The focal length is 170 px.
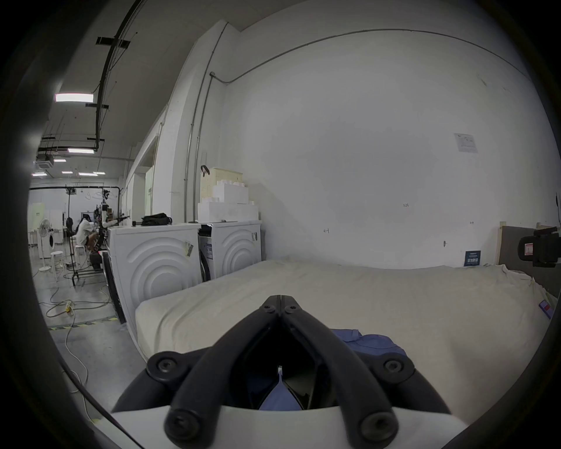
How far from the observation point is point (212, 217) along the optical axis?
3.661ft

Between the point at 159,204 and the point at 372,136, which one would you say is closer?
the point at 372,136

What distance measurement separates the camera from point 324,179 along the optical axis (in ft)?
4.372

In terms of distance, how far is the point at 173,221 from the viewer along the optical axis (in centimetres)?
160.6

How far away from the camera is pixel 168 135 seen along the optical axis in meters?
1.740

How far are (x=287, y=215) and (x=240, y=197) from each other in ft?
1.541

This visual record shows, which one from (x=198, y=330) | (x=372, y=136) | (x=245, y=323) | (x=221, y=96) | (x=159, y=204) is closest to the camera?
(x=245, y=323)

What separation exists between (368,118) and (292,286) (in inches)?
55.83

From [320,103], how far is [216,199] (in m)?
1.319

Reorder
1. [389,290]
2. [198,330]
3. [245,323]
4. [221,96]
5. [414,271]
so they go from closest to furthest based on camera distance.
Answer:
[245,323] → [198,330] → [389,290] → [414,271] → [221,96]

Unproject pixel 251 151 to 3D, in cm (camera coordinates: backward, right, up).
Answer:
(-175.3, -33.4, 83.8)

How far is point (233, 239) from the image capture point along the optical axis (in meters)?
1.242

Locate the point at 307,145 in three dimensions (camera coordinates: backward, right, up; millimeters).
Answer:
(-1396, 241, 734)

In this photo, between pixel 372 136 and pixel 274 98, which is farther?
pixel 274 98

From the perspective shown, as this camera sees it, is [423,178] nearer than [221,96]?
Yes

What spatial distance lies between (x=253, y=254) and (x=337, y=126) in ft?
4.477

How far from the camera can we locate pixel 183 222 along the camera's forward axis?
1.701m

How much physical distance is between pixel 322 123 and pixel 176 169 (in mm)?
1640

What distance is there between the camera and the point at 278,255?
1608 millimetres

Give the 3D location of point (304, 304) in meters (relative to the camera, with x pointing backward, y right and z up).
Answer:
(-0.638, 0.099, -0.333)

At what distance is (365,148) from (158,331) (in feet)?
5.416

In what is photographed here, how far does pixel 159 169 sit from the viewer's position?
186.6 centimetres

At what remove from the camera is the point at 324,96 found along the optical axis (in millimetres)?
1257
